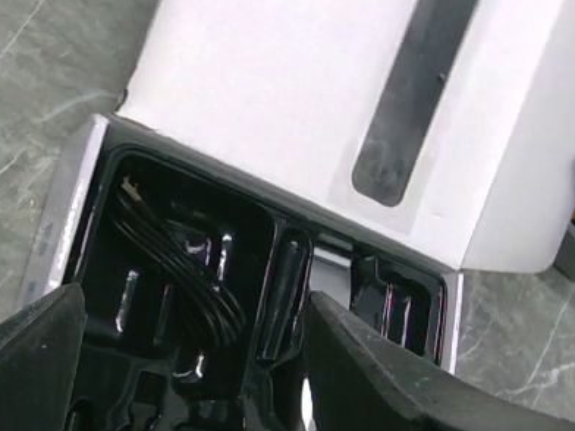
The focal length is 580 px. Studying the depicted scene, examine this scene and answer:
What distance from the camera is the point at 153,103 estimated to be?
270 millimetres

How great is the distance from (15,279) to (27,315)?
18.9 cm

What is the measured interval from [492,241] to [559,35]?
146 mm

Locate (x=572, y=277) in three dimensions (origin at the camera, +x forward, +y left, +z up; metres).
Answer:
(0.608, -0.283, -0.063)

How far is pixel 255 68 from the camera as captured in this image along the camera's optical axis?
0.977ft

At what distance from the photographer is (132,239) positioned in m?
0.288

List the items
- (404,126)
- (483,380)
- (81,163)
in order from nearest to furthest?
(81,163), (404,126), (483,380)

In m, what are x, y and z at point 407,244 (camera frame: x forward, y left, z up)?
(0.377, -0.075, -0.018)

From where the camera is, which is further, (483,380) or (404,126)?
(483,380)

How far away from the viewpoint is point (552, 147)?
387 mm

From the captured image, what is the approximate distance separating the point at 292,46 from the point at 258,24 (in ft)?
0.074

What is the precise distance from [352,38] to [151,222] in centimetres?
15.1

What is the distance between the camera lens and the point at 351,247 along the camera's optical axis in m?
0.368

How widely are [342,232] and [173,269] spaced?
4.50 inches

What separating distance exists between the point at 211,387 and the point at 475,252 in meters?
0.208

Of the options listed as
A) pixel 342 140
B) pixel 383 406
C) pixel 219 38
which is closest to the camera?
pixel 383 406

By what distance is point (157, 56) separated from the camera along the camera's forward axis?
0.884ft

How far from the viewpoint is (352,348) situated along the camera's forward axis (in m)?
0.103

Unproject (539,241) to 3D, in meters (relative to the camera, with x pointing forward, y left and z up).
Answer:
(0.378, -0.155, -0.016)

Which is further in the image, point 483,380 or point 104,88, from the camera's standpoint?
point 483,380

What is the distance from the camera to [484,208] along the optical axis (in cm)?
40.8

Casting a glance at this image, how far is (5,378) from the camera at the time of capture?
90mm

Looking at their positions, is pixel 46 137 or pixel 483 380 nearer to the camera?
pixel 46 137
